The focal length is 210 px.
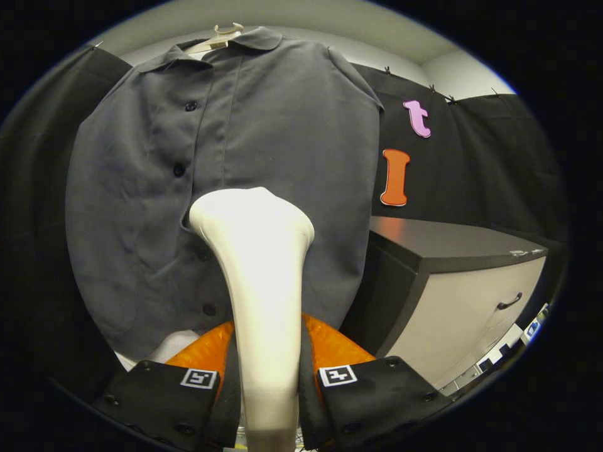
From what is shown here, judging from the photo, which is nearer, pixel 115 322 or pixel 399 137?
pixel 115 322

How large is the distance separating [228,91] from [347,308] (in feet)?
1.032

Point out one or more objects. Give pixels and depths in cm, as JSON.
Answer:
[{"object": "hanging grey shirt", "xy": [252, 131], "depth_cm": 19.4}]

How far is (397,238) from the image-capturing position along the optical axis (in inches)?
7.91

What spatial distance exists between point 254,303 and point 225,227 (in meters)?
0.058

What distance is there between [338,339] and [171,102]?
0.322 meters

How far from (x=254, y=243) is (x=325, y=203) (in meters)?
0.099

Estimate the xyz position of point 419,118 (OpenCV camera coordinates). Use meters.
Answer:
(0.728, -0.718, 0.897)

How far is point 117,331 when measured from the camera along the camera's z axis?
6.50 inches

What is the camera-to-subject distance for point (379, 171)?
3.032 ft

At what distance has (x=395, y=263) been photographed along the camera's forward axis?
17.4 cm

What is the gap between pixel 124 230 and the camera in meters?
0.175

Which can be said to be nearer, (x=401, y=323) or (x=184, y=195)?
(x=401, y=323)

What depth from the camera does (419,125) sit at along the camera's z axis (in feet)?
2.963

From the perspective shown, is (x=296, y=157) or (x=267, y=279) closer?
(x=267, y=279)

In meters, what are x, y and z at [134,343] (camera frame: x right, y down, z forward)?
(-0.232, 0.195, 0.173)

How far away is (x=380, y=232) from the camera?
0.728 ft

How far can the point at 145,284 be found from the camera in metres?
0.178
